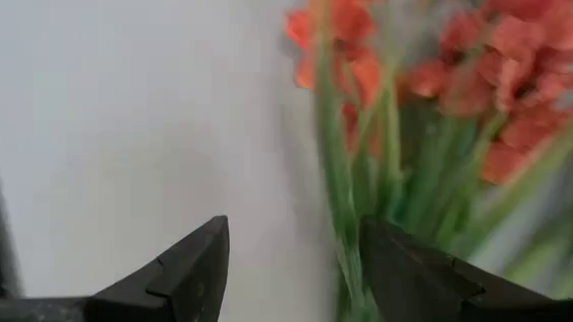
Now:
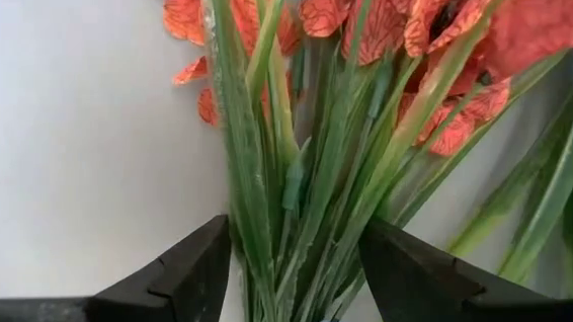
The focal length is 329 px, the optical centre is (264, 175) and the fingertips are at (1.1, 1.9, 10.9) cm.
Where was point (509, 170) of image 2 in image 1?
[555, 214]
